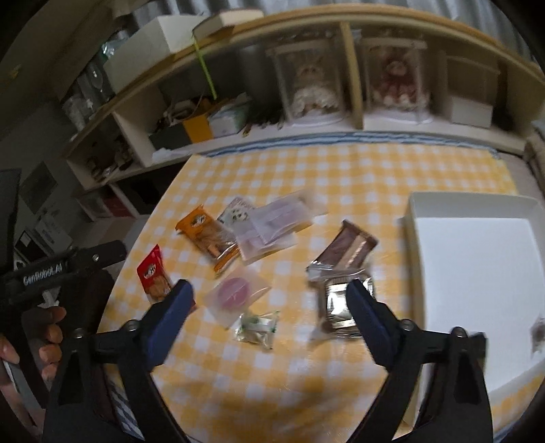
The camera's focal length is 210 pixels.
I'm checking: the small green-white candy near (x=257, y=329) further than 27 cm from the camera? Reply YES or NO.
NO.

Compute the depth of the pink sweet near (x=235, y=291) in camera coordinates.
24.3 cm.

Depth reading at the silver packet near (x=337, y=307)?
18.4 cm.

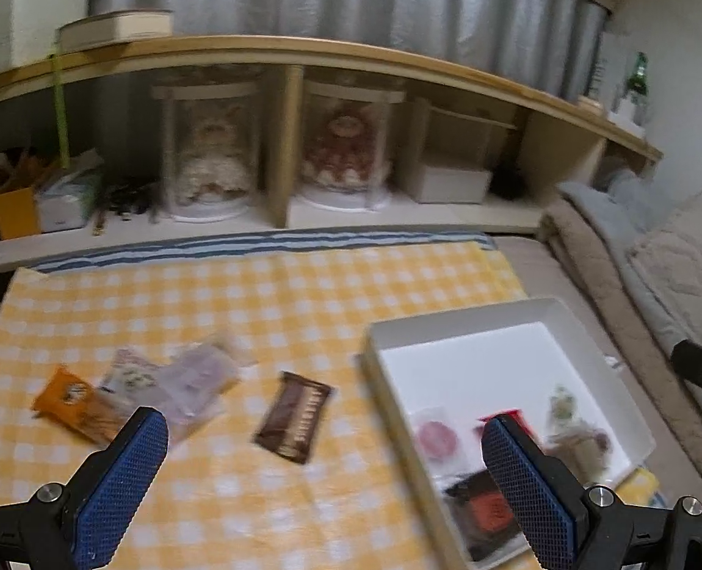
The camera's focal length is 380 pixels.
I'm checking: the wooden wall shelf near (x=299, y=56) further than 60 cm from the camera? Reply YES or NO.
NO.

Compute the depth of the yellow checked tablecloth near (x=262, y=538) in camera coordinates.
25.4 cm.

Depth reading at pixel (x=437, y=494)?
27.3 cm.

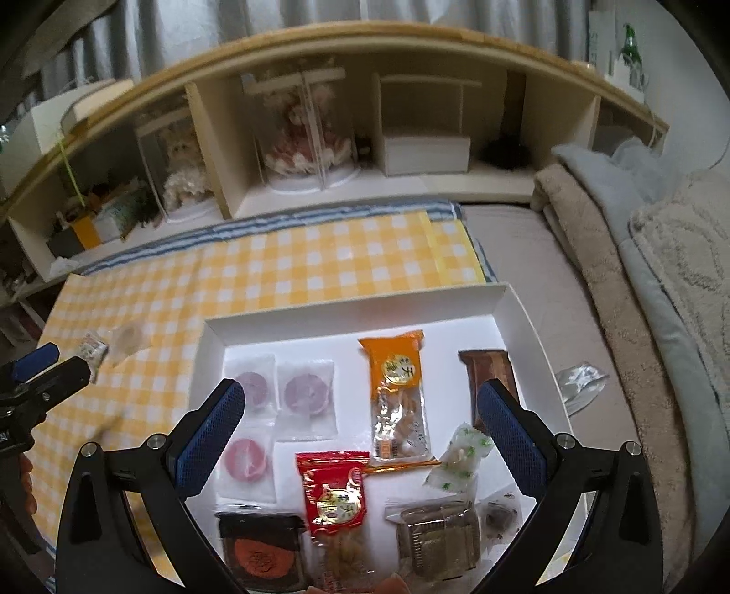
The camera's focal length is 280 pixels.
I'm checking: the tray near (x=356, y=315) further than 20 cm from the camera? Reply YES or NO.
YES.

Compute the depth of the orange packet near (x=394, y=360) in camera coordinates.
23.9 cm.

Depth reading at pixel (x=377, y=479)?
19.7 cm.

